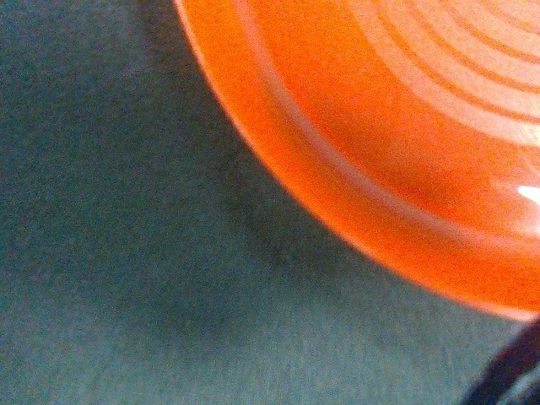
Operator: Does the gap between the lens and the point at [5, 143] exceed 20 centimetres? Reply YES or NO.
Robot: NO.
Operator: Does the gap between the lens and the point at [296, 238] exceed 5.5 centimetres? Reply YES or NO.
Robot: YES.
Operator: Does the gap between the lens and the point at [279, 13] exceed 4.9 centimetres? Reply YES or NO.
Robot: YES.
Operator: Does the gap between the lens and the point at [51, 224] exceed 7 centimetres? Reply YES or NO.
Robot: YES.
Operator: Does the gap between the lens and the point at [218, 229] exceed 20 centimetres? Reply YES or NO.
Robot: NO.
